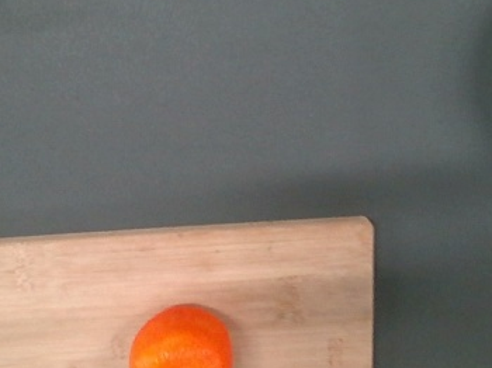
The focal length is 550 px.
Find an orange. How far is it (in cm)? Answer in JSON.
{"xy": [179, 361], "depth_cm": 33.3}
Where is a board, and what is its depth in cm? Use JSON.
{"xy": [35, 316], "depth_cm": 38.5}
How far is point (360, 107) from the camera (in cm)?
35.4
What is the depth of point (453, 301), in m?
0.393
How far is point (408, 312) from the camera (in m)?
0.396
